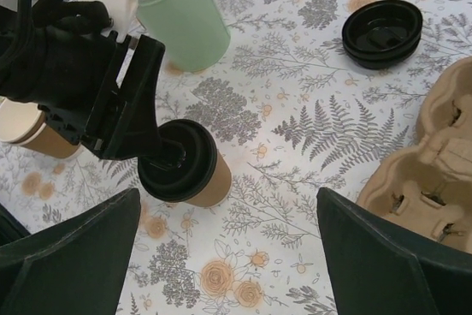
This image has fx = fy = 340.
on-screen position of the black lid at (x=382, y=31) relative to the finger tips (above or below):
above
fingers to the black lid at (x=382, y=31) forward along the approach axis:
301 millimeters
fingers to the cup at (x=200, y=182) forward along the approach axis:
110 millimeters
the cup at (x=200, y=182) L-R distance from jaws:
29 millimeters to the left
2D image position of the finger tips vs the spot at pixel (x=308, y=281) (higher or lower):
higher
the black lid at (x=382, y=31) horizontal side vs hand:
right
